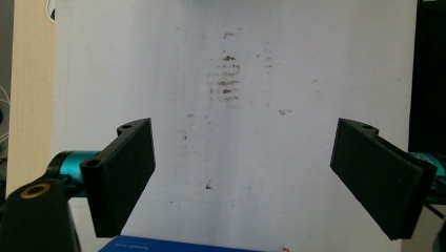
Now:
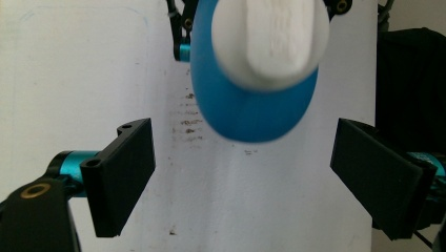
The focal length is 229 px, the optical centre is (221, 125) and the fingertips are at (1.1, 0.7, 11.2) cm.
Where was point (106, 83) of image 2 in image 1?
[149, 47]
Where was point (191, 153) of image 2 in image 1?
[228, 112]
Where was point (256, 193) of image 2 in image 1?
[289, 151]
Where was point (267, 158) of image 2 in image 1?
[301, 117]
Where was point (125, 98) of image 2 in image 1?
[166, 61]
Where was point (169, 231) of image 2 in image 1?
[206, 185]
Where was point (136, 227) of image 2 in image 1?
[175, 180]
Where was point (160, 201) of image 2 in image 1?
[197, 157]
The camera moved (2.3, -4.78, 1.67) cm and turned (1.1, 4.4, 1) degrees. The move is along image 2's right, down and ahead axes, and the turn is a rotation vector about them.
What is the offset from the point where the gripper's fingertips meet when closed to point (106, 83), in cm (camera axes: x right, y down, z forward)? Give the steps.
In image 1: (149, 47)
Lens distortion: small
With the camera's turn undone = (149, 47) rotated by (-1.1, -4.4, -1) degrees = (128, 51)
Shift in y = 51 − 83 = -32 px
Pixels from centre = 51 − 125 = -74 px
Depth = (focal length × move down − pixels from centre × move ahead) / shift = (229 × (-4.78) − (-74) × 1.67) / (-32) = (-1094.62 − (-123.58)) / (-32) = -971.04 / (-32) = 30.3 cm
Right of the camera = (x − centre x) × depth / focal length = (106 − 221) × 30.3 / 229 = -15.2 cm
Down from the camera = (y − centre y) × depth / focal length = (83 − 125) × 30.3 / 229 = -5.6 cm
Offset = (right, down, depth) − fingertips = (-15.2, -5.6, 30.3) − (1.1, 0.7, 11.2) = (-16.3, -6.3, 19.1) cm
Is that point where the fingertips would close? no
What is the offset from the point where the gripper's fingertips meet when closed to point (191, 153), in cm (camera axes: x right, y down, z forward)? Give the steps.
In image 1: (228, 112)
Lens distortion: small
With the camera's turn undone = (228, 112) rotated by (-1.1, -4.4, -1) degrees = (210, 116)
Shift in y = 116 − 153 = -37 px
Pixels from centre = 116 − 125 = -9 px
Depth = (focal length × move down − pixels from centre × move ahead) / shift = (229 × (-4.78) − (-9) × 1.67) / (-37) = (-1094.62 − (-15.03)) / (-37) = -1079.59 / (-37) = 29.2 cm
Right of the camera = (x − centre x) × depth / focal length = (191 − 221) × 29.2 / 229 = -3.8 cm
Down from the camera = (y − centre y) × depth / focal length = (153 − 125) × 29.2 / 229 = 3.6 cm
Offset = (right, down, depth) − fingertips = (-3.8, 3.6, 29.2) − (1.1, 0.7, 11.2) = (-4.9, 2.9, 18.0) cm
Is that point where the fingertips would close? no
